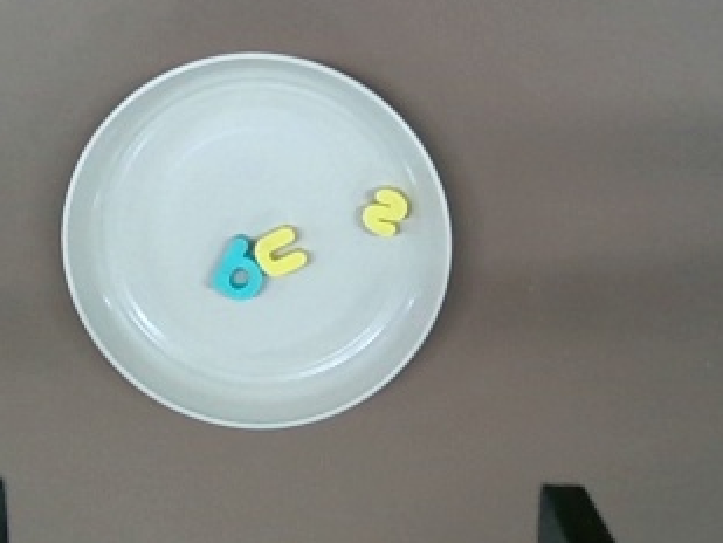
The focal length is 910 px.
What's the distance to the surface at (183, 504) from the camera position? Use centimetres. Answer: about 53.4 cm
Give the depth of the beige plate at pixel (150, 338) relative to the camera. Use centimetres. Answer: about 49.3 cm
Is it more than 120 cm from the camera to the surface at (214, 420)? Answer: nope
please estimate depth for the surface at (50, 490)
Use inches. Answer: about 20.9 in
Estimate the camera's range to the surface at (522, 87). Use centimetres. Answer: about 46.2 cm
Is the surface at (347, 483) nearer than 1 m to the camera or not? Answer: yep
